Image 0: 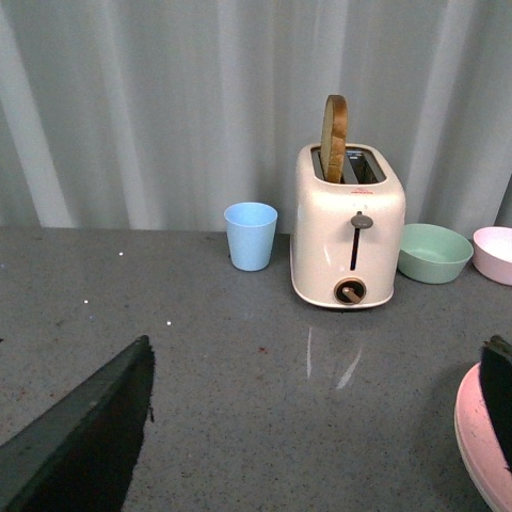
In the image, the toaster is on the right.
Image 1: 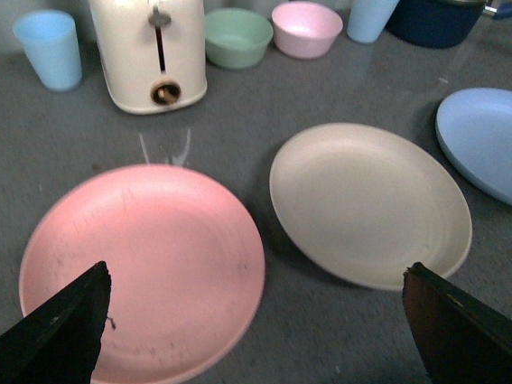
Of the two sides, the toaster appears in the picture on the left.
